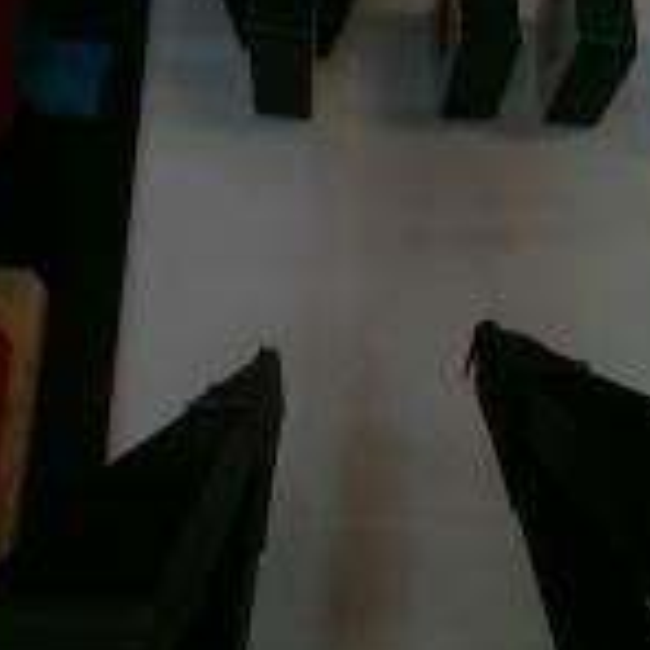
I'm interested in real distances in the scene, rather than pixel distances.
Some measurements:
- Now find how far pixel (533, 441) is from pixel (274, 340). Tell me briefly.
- I'd say 0.095 metres.
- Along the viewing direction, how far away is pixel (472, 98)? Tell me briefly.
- 0.202 metres, roughly.
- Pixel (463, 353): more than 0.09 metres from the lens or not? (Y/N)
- Y
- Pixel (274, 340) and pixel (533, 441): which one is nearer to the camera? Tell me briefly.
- Closer: pixel (533, 441)
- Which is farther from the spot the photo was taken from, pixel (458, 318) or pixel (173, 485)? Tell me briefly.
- Looks like pixel (458, 318).
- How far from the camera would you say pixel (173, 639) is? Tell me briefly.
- The depth is 0.080 metres.
